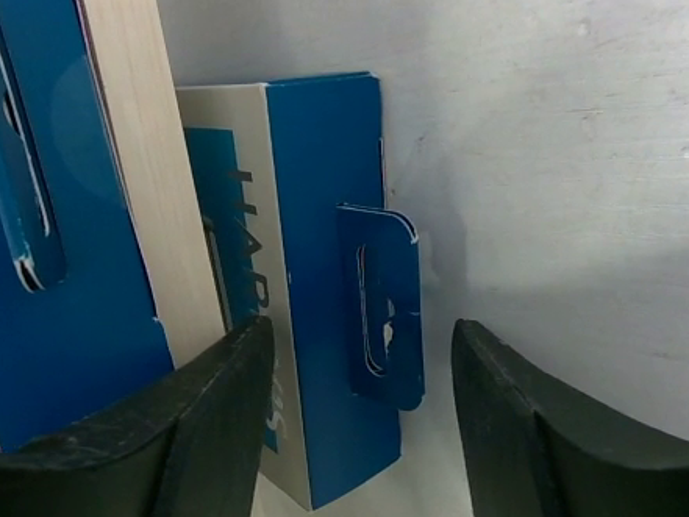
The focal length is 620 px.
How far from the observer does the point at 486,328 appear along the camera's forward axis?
0.435 feet

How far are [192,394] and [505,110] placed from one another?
0.267ft

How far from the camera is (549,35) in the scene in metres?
0.11

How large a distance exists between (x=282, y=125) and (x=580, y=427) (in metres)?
0.09

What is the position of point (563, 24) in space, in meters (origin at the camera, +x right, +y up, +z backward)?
(0.040, 0.043, -0.110)

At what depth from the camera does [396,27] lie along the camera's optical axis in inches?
5.56

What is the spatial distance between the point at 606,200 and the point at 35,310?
10.6 centimetres

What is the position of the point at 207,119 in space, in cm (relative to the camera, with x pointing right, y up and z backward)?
(-3.3, 3.4, -15.0)

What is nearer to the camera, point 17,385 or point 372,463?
point 17,385

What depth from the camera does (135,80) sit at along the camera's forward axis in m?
0.12

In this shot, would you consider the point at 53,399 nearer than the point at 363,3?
Yes

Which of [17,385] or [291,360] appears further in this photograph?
[291,360]

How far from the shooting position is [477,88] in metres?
0.13

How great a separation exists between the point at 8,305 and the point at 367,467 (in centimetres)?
10.4

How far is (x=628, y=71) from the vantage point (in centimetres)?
10.3

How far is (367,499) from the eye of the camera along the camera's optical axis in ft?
0.67

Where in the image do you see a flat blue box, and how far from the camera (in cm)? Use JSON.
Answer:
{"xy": [319, 278], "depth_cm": 14.8}

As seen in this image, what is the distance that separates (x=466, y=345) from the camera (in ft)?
0.40
